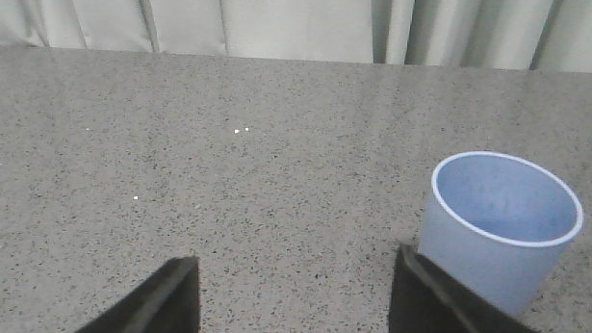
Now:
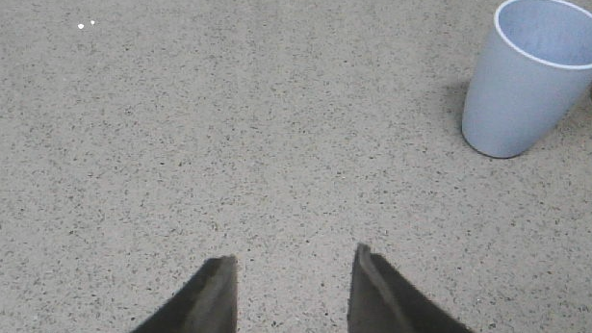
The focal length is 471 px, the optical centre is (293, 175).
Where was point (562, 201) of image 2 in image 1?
out of view
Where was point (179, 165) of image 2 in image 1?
[315, 276]
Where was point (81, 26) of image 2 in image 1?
[236, 131]
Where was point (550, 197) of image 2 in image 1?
out of view
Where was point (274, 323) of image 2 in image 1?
out of view
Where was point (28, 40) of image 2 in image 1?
[188, 137]
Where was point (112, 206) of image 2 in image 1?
[243, 307]
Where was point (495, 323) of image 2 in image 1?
out of view
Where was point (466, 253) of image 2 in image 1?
out of view
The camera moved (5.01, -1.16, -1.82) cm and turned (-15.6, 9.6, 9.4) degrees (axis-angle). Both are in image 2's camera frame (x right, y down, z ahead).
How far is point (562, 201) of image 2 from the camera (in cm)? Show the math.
In image 1: out of view, so can't triangulate
Depth by eye ≈ 36.2 cm
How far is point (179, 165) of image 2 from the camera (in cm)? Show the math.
In image 1: (315, 276)
Lens distortion: small
With the camera's turn undone = (315, 276) rotated by (15.6, -9.6, -9.4) degrees = (242, 148)
Disparity in x = 242 − 179 = 63 px
Pixels from centre = 242 − 293 = -51 px
Depth = (focal length × move right − pixels from centre × move ahead) / disparity = (471 × 5.01 − (-51) × (-1.82)) / 63 = (2359.71 − 92.82) / 63 = 2266.89 / 63 = 36.0 cm
